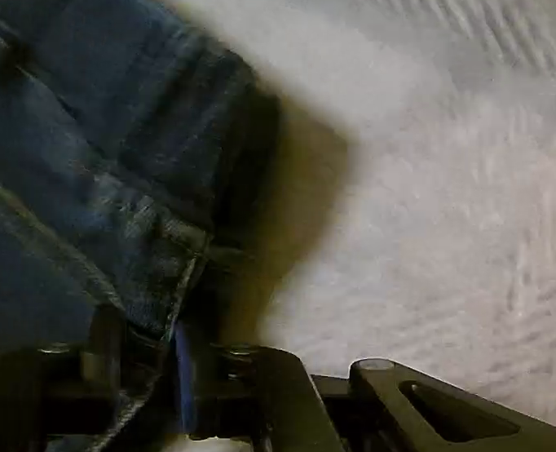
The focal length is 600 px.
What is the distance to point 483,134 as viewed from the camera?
0.183m

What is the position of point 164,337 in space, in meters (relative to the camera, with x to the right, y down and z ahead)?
(-0.033, 0.033, 0.176)

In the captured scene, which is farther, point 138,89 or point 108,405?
point 138,89

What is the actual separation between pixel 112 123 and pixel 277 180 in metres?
0.059

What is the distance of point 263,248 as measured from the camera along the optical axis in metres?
0.201

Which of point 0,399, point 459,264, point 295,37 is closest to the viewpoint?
point 0,399

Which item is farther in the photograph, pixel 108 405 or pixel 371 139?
pixel 371 139

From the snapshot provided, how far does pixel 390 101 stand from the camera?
20.2 centimetres

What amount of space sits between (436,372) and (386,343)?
1.8cm

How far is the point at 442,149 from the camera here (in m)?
0.188

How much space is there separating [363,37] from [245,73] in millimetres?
55

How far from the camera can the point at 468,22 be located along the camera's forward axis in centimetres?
19.7

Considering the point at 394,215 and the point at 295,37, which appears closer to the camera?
the point at 394,215

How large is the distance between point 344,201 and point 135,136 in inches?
2.75

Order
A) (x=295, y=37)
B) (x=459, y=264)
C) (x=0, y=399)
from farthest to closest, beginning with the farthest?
(x=295, y=37) > (x=459, y=264) > (x=0, y=399)

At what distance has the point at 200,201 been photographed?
0.592ft

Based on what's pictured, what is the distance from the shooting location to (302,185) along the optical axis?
205 mm

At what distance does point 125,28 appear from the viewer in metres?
0.195

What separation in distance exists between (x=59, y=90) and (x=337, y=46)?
0.102 metres

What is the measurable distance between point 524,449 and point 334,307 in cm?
11.8

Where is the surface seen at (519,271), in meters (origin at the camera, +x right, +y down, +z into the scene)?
(0.069, 0.014, 0.163)

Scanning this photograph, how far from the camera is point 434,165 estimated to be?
0.188 metres

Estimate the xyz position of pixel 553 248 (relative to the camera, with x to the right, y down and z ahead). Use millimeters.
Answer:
(79, 8, 161)
